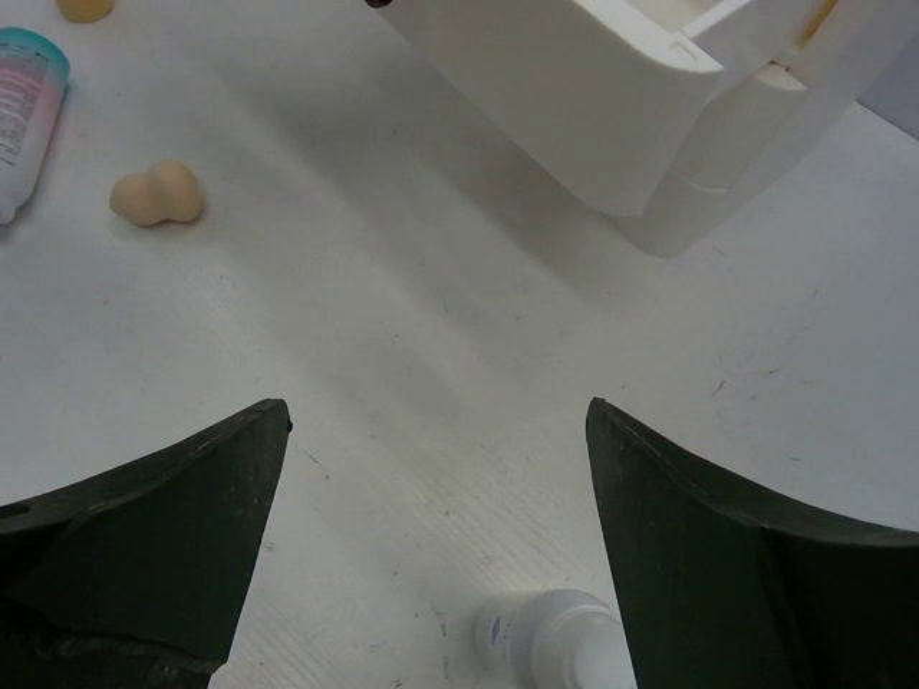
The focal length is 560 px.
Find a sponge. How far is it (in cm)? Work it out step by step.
Pixel: (158, 194)
Endpoints: (110, 198), (201, 189)
Apparent size = √((201 - 110)² + (198 - 189)²) = 91 px
Actual size ≈ 5.6 cm
Distance = focal length · actual size / apparent size = 560 · 5.6 / 91 = 34.5 cm
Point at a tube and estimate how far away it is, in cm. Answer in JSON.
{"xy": [26, 101], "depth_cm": 37.3}
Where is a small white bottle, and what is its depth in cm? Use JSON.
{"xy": [560, 646], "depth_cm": 16.8}
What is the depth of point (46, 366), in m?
0.337
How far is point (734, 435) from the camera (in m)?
0.357
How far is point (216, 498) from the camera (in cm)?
10.8
